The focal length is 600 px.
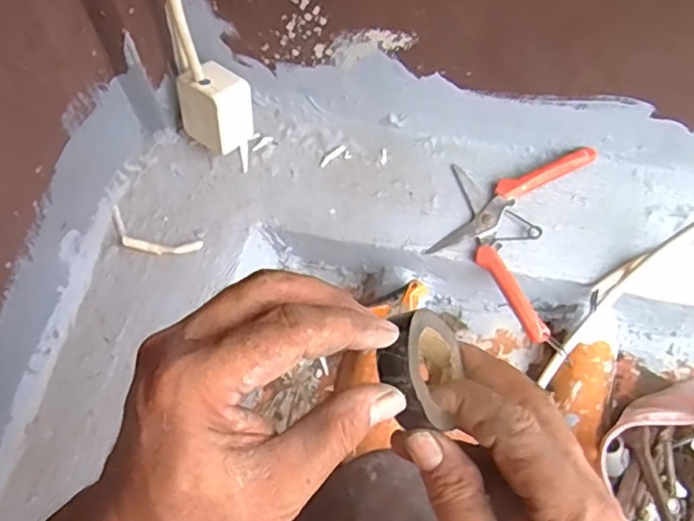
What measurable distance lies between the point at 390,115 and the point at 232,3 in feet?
0.572

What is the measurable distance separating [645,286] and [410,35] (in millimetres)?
296

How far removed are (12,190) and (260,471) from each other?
13.06 inches

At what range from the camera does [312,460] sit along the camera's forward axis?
0.241 m

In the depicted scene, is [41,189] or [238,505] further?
[41,189]

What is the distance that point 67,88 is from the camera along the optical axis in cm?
47.8

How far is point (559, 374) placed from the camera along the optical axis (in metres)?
0.545

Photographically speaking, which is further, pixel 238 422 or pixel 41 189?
pixel 41 189

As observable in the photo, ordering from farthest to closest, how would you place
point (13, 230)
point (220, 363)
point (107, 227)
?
point (107, 227)
point (13, 230)
point (220, 363)

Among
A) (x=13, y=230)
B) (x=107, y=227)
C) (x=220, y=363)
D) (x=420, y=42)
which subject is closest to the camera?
(x=220, y=363)

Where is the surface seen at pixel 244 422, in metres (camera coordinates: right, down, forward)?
(-0.040, 0.063, 0.232)

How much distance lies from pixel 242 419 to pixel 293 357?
31 millimetres

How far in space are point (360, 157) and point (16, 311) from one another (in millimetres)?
331

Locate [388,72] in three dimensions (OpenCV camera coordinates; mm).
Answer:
(37, -169, 539)

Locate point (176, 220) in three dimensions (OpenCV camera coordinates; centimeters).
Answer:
(-16.2, -3.8, 57.1)

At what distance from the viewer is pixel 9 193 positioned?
1.451 ft

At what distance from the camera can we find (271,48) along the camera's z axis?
1.801 feet

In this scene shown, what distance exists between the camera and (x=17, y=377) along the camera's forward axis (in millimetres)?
485

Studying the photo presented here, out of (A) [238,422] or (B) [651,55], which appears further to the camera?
(B) [651,55]

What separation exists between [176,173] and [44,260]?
0.153m

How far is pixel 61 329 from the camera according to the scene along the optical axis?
52.7 centimetres

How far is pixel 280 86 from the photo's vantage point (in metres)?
0.584

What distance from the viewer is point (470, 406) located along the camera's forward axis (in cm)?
26.9
